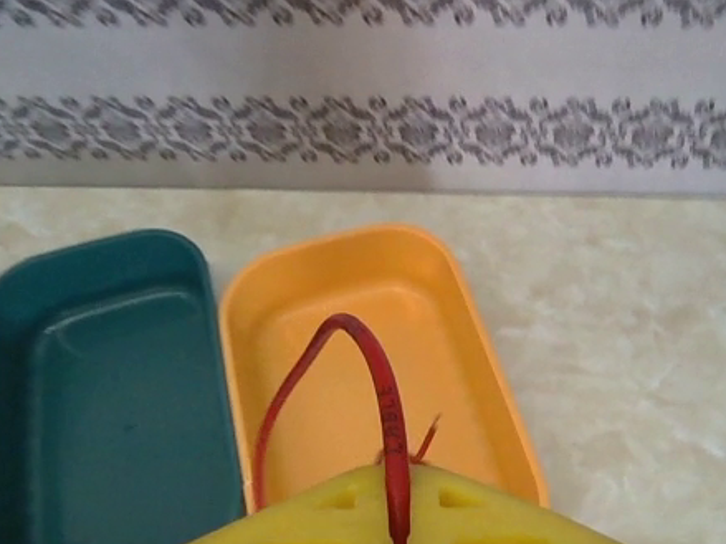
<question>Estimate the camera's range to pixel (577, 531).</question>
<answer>It's 7.1 centimetres away.</answer>
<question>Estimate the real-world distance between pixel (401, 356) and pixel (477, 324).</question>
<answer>About 8.1 centimetres, straight-line.</answer>
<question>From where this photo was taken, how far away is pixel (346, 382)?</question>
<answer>Approximately 46.7 centimetres.</answer>
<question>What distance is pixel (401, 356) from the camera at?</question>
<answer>Depth: 47.6 centimetres.</answer>
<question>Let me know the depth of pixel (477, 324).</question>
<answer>It's roughly 41.5 centimetres from the lens.</answer>
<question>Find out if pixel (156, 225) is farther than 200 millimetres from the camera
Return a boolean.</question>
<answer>True</answer>
